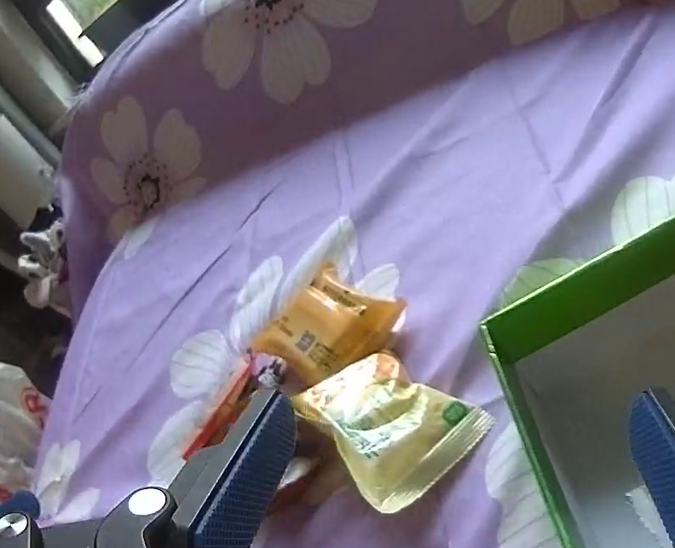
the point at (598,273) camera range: 18.8 centimetres
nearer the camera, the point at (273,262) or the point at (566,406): the point at (566,406)
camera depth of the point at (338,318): 31.5 centimetres
